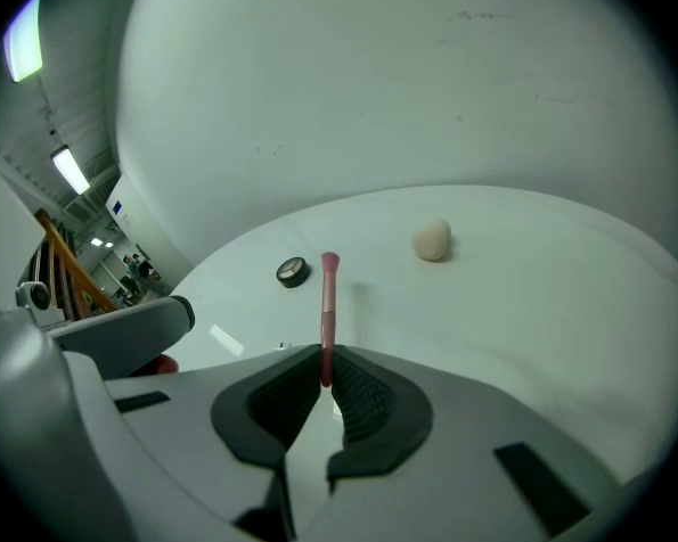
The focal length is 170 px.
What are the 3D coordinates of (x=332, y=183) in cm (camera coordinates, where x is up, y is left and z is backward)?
(22.9, 1.6, -42.1)

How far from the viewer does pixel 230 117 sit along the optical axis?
1.162 feet

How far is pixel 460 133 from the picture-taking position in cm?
22.9

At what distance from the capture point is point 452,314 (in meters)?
0.14

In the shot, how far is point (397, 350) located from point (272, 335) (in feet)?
0.46

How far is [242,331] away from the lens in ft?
0.70

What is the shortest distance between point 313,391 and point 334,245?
22.1cm

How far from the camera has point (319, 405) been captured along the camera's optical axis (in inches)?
4.93

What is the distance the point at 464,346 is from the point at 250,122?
64.0 centimetres

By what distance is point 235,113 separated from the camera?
0.34 meters

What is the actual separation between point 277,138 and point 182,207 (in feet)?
3.60

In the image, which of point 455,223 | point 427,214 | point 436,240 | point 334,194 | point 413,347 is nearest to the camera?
point 413,347

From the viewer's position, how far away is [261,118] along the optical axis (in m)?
0.34

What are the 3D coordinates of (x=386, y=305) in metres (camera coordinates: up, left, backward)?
(-0.035, -0.049, -0.172)

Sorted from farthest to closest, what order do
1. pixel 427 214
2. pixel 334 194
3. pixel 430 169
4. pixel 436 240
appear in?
pixel 334 194 → pixel 430 169 → pixel 427 214 → pixel 436 240

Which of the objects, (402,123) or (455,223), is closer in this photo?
(455,223)

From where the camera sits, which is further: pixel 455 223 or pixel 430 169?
pixel 430 169

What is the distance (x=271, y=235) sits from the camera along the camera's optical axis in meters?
0.42

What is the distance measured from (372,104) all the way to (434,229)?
0.29 metres

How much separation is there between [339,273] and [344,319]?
71 mm

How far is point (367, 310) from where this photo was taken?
0.18 meters

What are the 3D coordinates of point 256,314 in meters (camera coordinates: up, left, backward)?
(-0.063, 0.116, -0.227)

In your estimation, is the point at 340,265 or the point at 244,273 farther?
the point at 244,273
